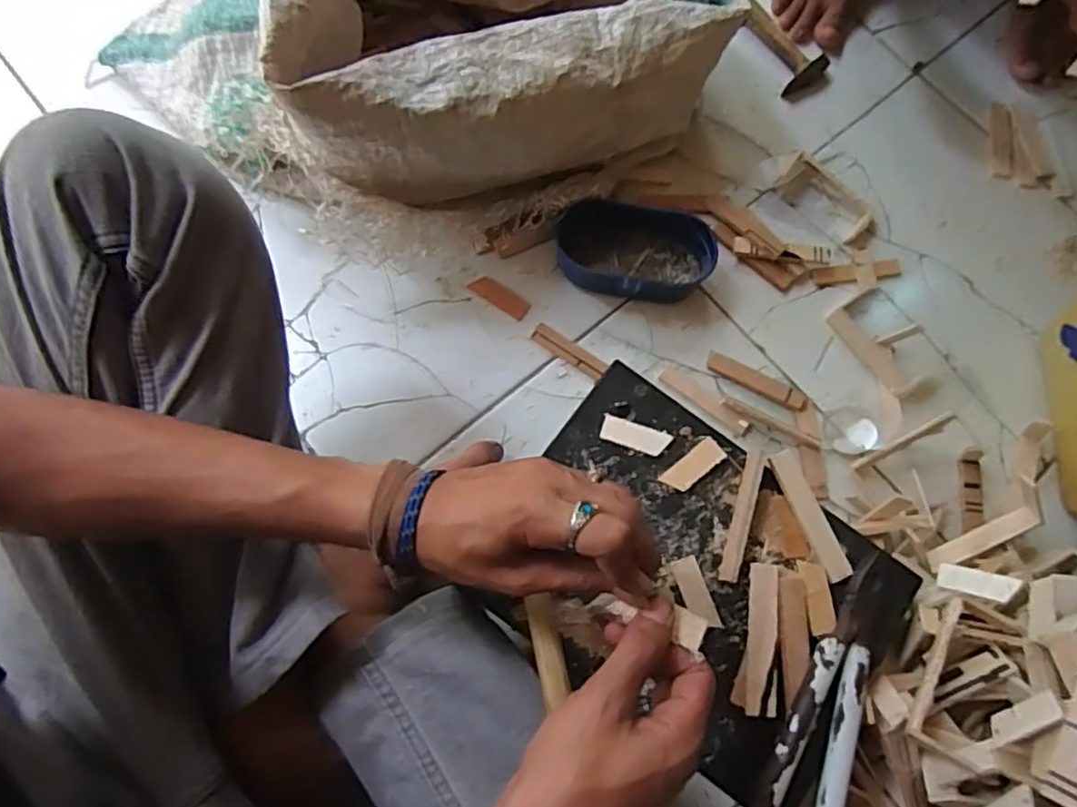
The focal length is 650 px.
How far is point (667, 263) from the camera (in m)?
0.629
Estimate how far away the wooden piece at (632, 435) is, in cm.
48.6
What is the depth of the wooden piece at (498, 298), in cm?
65.6
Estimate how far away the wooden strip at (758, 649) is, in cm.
44.7
